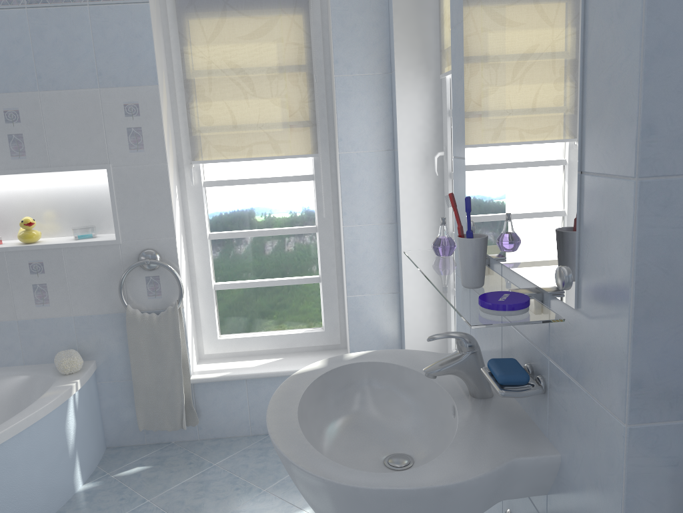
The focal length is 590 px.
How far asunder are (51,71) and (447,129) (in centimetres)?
169

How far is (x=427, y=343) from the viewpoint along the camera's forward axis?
2.76 meters

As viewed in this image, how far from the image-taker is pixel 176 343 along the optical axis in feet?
8.84

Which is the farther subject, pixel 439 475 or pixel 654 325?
pixel 439 475

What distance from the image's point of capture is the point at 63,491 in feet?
7.91

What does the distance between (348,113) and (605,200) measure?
1.92m

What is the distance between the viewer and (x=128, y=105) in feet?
8.39

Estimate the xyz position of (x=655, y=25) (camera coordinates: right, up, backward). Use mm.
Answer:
(372, 273, -701)

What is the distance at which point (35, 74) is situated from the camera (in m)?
2.51

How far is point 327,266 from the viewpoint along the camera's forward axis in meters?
2.95

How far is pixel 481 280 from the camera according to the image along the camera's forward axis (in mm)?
1118

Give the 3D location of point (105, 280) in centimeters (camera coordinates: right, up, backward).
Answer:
(-108, -11, -270)

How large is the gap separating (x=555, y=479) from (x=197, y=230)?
7.13 feet

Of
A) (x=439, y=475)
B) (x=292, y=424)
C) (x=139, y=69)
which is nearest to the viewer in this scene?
(x=439, y=475)

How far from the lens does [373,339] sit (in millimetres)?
2839

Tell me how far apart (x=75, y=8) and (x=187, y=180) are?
0.85m

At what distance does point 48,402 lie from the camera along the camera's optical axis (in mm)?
2329

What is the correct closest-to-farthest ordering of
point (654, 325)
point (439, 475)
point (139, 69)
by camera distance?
point (654, 325) → point (439, 475) → point (139, 69)

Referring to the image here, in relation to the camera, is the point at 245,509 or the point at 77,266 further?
the point at 77,266

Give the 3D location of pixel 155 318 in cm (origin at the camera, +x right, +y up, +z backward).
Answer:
(-85, -28, -269)

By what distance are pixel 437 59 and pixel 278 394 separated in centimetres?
173

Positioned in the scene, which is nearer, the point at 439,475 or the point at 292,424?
the point at 439,475

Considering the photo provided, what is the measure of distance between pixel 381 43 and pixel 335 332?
140 centimetres
